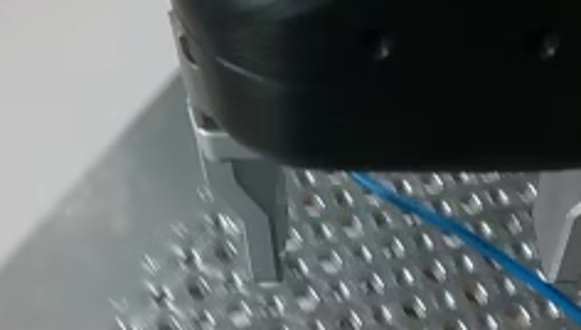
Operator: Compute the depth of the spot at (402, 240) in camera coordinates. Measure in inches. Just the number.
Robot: 12.7
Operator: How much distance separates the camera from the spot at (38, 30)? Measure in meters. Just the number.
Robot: 0.396
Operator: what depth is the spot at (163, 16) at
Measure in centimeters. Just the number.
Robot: 40.5
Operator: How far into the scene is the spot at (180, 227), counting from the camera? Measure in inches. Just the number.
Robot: 12.7
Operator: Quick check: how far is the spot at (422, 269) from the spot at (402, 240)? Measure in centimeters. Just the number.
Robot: 1.6
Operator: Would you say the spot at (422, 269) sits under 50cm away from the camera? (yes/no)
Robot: Yes
